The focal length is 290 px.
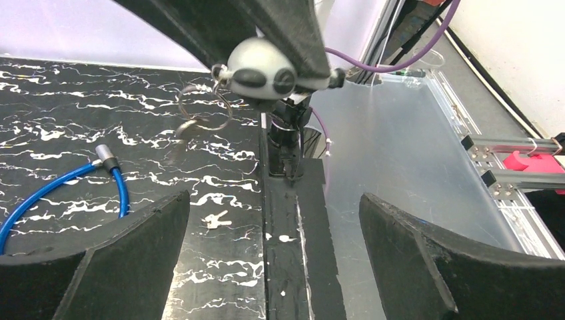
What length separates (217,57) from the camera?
0.112 metres

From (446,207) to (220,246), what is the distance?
0.463m

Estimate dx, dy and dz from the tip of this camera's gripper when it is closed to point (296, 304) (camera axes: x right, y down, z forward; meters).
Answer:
(0.031, 0.198, 0.288)

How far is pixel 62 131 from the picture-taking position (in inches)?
22.43

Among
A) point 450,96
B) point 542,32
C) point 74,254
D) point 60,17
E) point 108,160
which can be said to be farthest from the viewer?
point 542,32

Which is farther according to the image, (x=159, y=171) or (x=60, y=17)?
(x=60, y=17)

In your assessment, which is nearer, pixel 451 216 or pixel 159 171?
pixel 159 171

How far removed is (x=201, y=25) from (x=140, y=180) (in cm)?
48.2

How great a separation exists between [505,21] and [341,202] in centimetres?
270.0

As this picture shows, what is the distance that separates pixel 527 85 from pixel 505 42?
1.350 feet

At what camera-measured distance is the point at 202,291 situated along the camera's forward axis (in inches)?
16.92

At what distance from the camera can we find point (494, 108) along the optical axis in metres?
2.196

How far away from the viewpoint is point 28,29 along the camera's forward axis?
0.685 m

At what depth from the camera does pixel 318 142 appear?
64.9 cm

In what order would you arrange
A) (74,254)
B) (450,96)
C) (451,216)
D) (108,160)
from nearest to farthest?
1. (74,254)
2. (108,160)
3. (451,216)
4. (450,96)

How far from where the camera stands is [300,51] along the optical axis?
100 mm

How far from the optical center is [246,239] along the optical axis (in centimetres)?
48.9

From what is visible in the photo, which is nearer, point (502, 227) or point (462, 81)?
point (502, 227)

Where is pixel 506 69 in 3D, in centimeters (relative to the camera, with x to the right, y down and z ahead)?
(185.1, -75.0, 229.3)

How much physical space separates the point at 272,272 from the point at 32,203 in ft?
1.353

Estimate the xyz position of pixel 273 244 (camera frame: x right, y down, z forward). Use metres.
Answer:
(-0.006, 0.139, 0.492)

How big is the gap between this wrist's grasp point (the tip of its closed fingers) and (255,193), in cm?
40.2

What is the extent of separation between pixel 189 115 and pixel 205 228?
27.8 centimetres

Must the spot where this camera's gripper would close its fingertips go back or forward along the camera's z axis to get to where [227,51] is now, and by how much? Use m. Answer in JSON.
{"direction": "back", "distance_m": 0.033}

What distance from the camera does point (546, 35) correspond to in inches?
79.06

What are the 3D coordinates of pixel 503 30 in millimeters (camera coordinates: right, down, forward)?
(1828, -1070, 2300)

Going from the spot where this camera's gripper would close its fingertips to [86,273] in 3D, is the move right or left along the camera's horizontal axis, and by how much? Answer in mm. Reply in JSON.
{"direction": "left", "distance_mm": 45}
